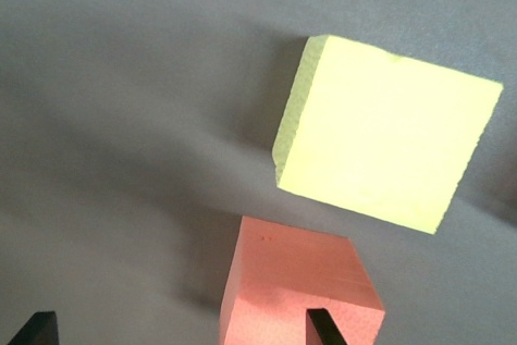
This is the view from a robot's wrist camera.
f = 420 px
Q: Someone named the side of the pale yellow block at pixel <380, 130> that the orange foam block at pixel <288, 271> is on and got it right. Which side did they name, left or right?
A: left
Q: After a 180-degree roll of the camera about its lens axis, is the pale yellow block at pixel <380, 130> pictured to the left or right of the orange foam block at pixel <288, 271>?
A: left
